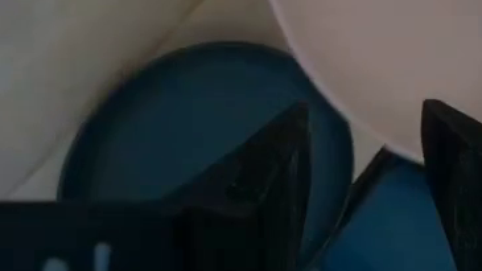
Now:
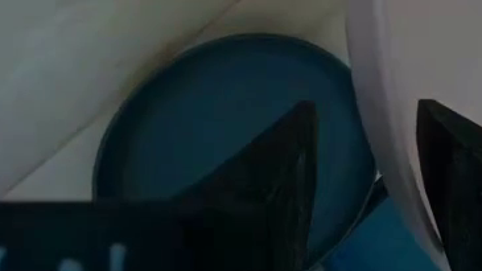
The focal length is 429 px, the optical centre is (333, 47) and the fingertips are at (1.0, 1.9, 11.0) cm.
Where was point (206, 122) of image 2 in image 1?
[175, 134]
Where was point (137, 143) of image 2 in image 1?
[105, 158]
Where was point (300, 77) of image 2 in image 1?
[265, 81]
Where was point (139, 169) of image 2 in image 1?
[109, 184]
